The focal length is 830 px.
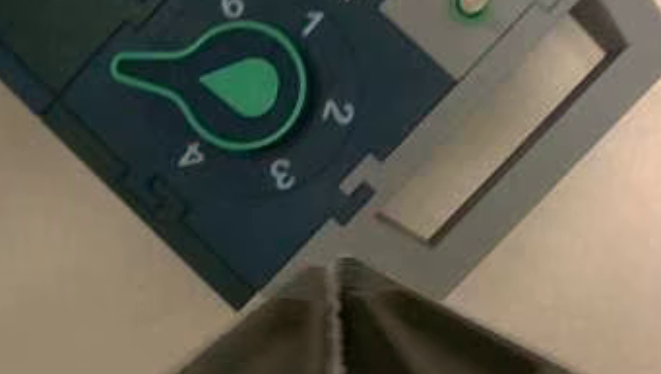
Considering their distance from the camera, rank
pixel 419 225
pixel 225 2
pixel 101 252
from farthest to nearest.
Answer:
pixel 101 252 → pixel 419 225 → pixel 225 2

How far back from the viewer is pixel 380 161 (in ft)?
0.919

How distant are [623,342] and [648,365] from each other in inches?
0.52

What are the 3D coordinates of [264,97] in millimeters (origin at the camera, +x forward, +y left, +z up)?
(270, 22, 30)

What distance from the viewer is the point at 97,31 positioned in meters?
0.283

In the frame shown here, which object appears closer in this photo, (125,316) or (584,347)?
(584,347)

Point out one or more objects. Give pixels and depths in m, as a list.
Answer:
- green knob (231, 86): 0.271 m

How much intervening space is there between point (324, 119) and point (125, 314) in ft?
0.513

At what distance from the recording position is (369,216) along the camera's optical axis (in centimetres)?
28.5

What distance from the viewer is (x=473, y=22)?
275mm

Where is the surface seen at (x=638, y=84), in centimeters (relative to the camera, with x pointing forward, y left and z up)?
(29.5, -10.8, 3.6)

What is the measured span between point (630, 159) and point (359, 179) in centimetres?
11.9

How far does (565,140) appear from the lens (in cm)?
30.1

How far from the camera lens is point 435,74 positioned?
27.7cm

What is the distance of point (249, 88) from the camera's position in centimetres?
27.0

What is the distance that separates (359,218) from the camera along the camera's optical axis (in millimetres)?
283

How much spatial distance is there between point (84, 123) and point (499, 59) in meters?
0.144

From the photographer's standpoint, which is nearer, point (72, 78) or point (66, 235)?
point (72, 78)
